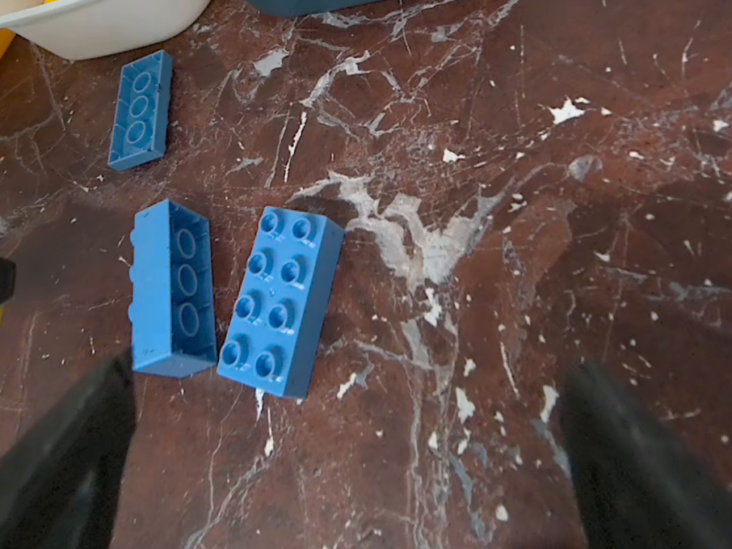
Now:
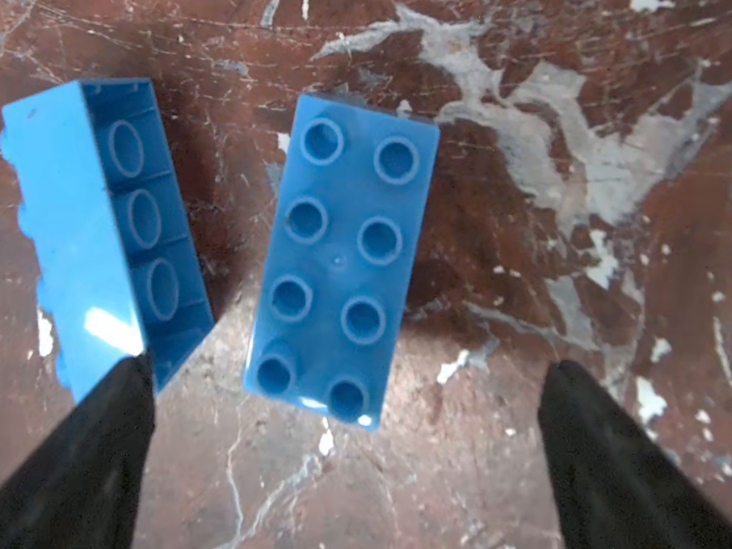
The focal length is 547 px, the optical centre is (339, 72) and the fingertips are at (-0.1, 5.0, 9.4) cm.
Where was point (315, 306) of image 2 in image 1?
[256, 310]
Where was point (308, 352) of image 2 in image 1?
[249, 337]
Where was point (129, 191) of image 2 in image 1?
[181, 264]
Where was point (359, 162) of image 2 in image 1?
[287, 230]
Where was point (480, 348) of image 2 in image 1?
[362, 372]
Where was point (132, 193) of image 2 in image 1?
[182, 265]
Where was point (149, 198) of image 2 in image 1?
[190, 270]
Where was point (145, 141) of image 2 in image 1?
[197, 242]
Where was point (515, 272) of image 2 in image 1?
[383, 318]
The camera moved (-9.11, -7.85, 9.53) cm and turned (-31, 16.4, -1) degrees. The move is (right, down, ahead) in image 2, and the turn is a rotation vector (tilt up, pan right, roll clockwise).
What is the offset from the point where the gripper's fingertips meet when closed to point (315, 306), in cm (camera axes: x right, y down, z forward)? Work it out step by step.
Same point in image 1: (256, 310)
Lens distortion: small
With the camera's turn undone = (256, 310) rotated by (31, -16.4, 1) degrees = (92, 2)
Disparity in y = 2 - 306 = -304 px
Pixels from centre = 2 - 72 = -70 px
Depth = (focal length * move down - pixels from centre * move ahead) / disparity = (547 * (-7.85) - (-70) * 9.53) / (-304) = (-4293.95 - (-667.1)) / (-304) = -3626.85 / (-304) = 11.9 cm
Right of the camera: about -0.5 cm
Down from the camera: about 4.8 cm
From the fingertips = (right, down, depth) - fingertips = (-0.5, 4.8, 11.9) - (-0.1, 5.0, 9.4) = (-0.4, -0.2, 2.5) cm
Is that point where the fingertips would close? no
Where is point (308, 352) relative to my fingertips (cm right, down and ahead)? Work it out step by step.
Same point in image 1: (249, 337)
Lens distortion: small
With the camera's turn undone = (249, 337) rotated by (31, -16.4, 1) degrees = (88, 26)
Disparity in y = 26 - 352 = -326 px
Pixels from centre = 26 - 72 = -46 px
Depth = (focal length * move down - pixels from centre * move ahead) / disparity = (547 * (-7.85) - (-46) * 9.53) / (-326) = (-4293.95 - (-438.38)) / (-326) = -3855.57 / (-326) = 11.8 cm
Right of the camera: about -0.7 cm
Down from the camera: about 5.6 cm
From the fingertips = (right, down, depth) - fingertips = (-0.7, 5.6, 11.8) - (-0.1, 5.0, 9.4) = (-0.6, 0.6, 2.4) cm
Is that point where the fingertips would close? no
